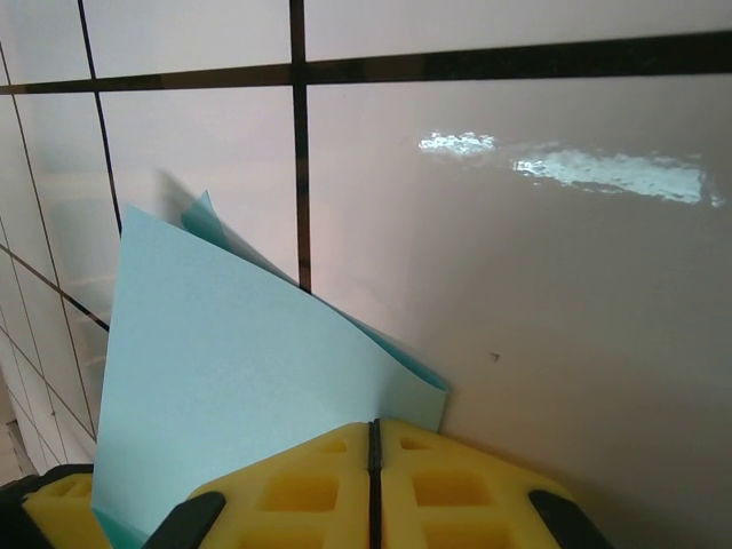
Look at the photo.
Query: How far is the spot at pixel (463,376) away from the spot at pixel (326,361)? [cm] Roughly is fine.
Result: 3
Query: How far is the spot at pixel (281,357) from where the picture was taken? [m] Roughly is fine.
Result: 0.11
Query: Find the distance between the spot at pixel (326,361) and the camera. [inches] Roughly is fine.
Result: 4
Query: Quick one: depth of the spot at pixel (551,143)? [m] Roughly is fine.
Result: 0.06
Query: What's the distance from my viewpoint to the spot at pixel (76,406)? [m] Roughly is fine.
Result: 0.29
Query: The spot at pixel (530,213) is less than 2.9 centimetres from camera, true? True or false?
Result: false
